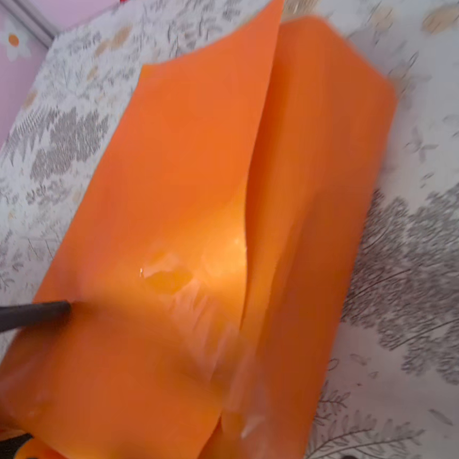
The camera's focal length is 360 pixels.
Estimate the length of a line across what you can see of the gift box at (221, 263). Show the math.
Physical size ≈ 15.2 cm
Edge pixels: (83, 197), (339, 319)
Size in the image = √((339 - 83)² + (319 - 197)²) = 284 px
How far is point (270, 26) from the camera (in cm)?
15.4
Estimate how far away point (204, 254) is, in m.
0.137
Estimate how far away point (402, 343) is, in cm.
16.3
